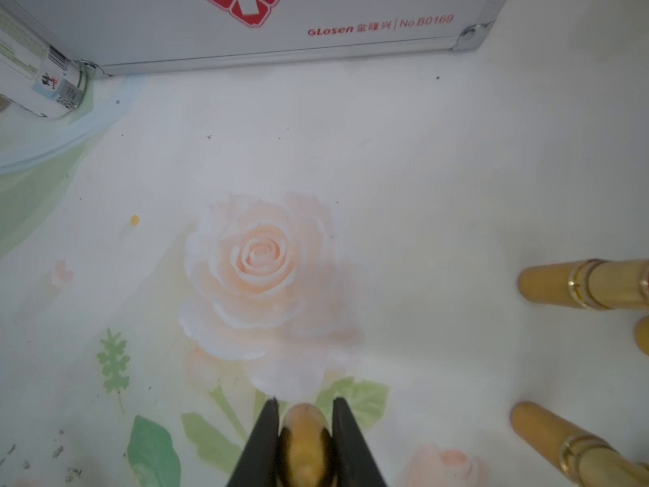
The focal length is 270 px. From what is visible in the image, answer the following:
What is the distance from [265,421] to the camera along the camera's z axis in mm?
78

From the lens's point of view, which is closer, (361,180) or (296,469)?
(296,469)

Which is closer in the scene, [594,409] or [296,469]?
[296,469]

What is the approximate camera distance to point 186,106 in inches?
6.98

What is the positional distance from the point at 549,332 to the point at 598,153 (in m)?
0.093

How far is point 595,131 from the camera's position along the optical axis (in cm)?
16.0

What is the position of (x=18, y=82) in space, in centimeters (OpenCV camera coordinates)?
(-18.2, -8.9, 15.2)

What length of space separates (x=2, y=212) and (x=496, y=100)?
331 mm

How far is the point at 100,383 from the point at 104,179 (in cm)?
12.5

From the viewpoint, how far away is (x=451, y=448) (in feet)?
0.475

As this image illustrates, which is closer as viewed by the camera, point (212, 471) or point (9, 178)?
point (212, 471)

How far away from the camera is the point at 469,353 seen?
0.150m

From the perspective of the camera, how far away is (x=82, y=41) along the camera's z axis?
6.09 inches

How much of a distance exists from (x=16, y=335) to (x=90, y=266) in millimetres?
69

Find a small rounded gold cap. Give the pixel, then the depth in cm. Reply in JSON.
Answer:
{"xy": [303, 434], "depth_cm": 7.7}

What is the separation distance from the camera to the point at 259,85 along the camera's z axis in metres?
0.175

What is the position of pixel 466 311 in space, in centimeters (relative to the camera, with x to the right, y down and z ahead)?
(7.6, 3.4, 15.3)

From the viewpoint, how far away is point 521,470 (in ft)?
0.465
